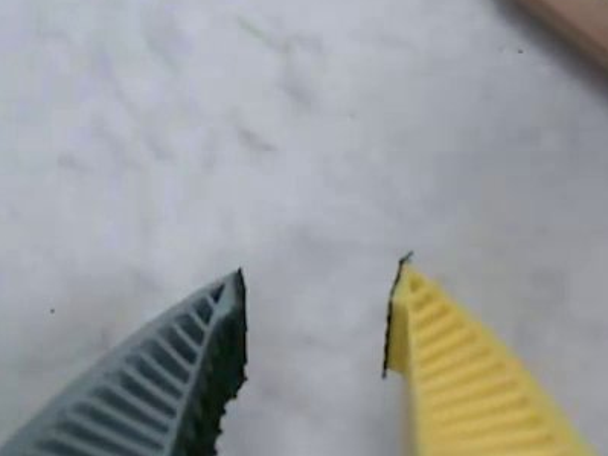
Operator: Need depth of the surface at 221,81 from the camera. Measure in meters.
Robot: roughly 0.166 meters
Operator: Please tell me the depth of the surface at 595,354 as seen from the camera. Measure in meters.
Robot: roughly 0.170 meters
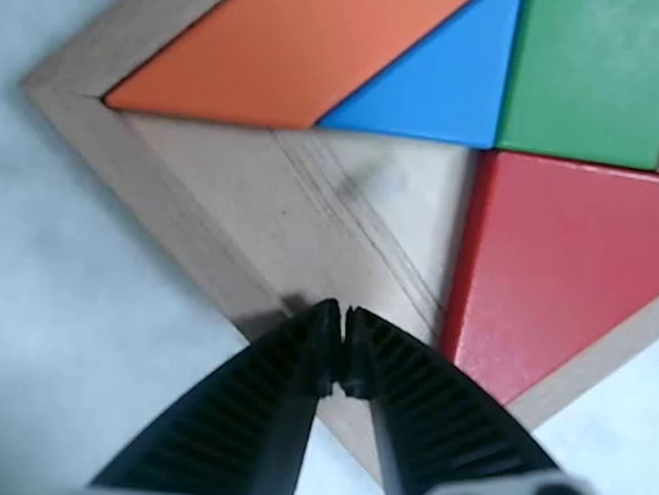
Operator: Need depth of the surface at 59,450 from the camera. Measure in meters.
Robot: roughly 0.130 meters
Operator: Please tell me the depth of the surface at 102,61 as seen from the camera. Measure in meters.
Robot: roughly 0.110 meters
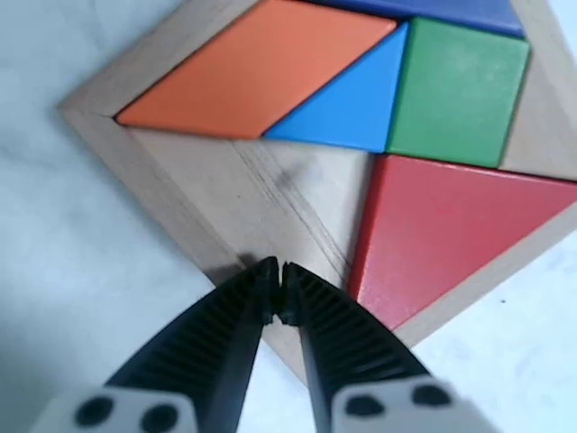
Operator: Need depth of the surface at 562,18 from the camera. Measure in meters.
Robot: roughly 0.126 meters
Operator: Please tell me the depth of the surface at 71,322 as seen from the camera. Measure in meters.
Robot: roughly 0.122 meters
